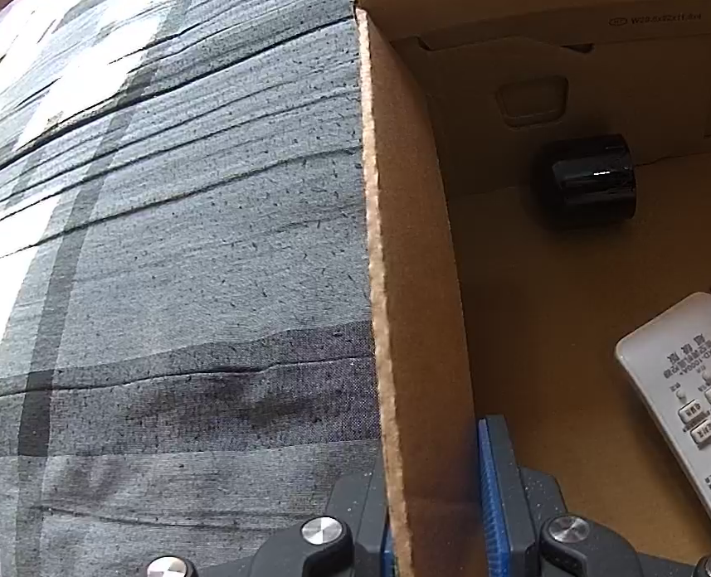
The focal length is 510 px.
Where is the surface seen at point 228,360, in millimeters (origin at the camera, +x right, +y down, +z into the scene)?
(-60, 33, 235)

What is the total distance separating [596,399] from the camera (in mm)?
173

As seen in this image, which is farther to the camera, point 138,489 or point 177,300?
point 177,300

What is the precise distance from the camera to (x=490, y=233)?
0.220m

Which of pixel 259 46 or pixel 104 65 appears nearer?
pixel 259 46

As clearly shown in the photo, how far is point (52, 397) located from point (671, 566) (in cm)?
30.9

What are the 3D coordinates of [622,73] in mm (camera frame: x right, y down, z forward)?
(105, -89, 173)

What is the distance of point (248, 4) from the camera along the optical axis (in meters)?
0.411

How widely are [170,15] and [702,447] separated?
0.564m

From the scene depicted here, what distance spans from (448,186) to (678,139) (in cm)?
11.4

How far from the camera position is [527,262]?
0.683 feet

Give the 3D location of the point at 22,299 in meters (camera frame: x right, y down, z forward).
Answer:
(-0.245, 0.006, 0.316)

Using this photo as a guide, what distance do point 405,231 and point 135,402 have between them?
0.190 metres

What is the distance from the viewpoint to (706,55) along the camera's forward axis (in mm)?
159

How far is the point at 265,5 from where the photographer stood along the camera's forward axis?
1.313 ft

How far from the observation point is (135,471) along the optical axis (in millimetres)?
223

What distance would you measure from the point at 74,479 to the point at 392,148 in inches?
9.32

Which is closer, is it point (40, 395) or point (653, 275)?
point (653, 275)

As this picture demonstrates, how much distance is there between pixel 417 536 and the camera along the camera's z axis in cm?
7.8

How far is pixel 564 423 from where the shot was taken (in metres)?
0.173

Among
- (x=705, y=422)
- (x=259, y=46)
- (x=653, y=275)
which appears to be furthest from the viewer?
(x=259, y=46)

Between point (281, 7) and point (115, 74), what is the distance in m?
0.180

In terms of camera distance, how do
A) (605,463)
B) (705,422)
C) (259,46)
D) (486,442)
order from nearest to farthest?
(486,442) < (705,422) < (605,463) < (259,46)
